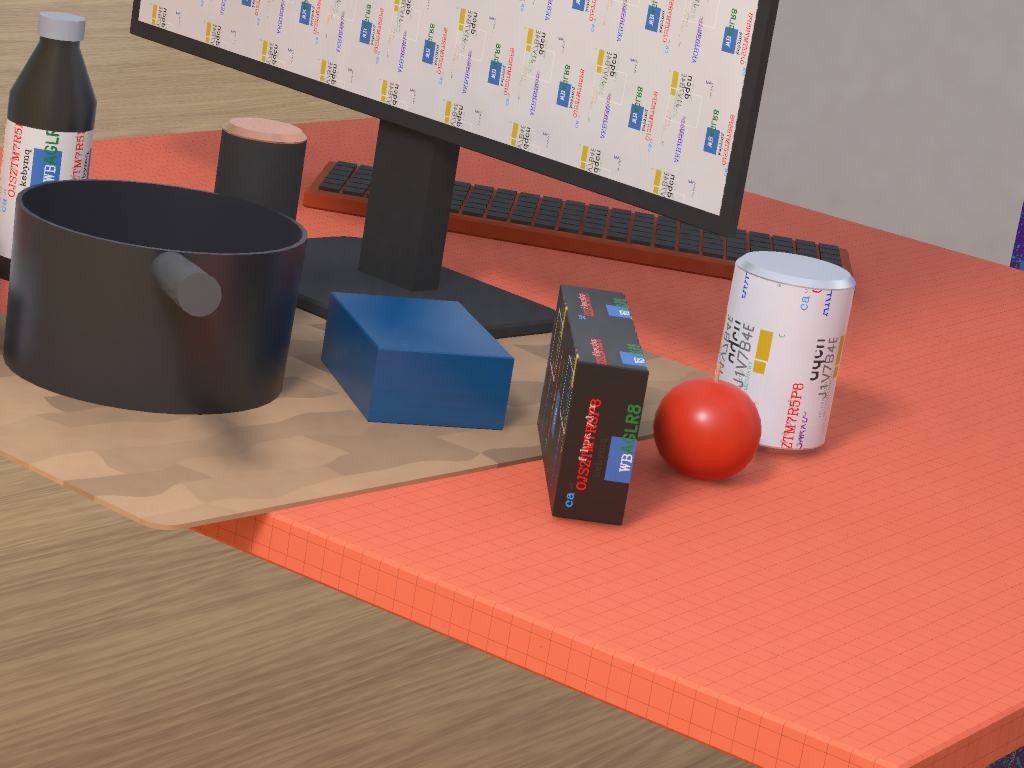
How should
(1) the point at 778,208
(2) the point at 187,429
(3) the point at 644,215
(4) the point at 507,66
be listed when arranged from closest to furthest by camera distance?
1. (2) the point at 187,429
2. (4) the point at 507,66
3. (3) the point at 644,215
4. (1) the point at 778,208

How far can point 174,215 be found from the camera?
166.3 centimetres

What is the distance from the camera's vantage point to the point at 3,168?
5.756 ft

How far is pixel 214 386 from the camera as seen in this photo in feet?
5.044

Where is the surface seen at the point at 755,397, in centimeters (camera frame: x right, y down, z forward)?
(14.7, 0.8, 163.9)

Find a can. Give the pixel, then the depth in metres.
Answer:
(786, 343), 1.626 metres

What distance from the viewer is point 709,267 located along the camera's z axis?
6.888ft

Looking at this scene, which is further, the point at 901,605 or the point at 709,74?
the point at 709,74

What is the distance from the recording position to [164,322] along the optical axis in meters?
1.512

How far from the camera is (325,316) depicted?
5.844 feet

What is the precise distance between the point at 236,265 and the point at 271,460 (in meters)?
0.118

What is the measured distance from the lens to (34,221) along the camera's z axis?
1.527 m

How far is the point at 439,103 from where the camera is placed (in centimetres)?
180.4

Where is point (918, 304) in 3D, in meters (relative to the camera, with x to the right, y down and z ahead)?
(0.319, -0.062, 2.126)

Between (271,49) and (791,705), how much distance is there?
0.817 metres

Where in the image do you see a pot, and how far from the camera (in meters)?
(119, 306), 1.509 meters

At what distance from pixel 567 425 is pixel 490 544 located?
8.3cm

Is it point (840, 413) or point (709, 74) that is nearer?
point (709, 74)

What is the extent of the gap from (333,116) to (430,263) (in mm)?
4519
